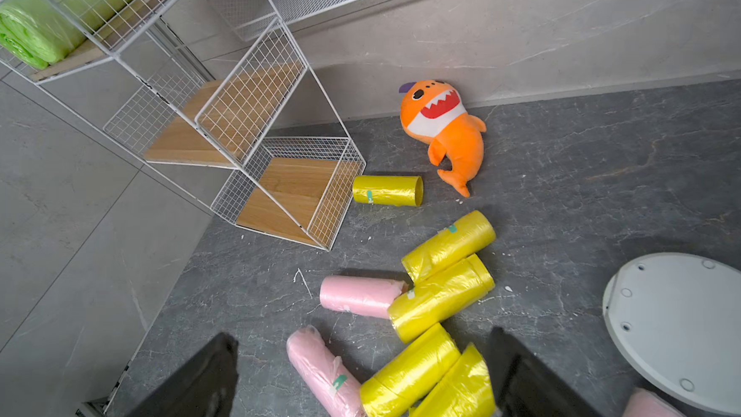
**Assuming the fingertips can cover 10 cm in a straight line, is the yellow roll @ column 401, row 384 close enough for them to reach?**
No.

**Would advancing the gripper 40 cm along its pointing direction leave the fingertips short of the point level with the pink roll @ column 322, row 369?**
No.

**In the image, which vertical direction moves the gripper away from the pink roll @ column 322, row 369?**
up

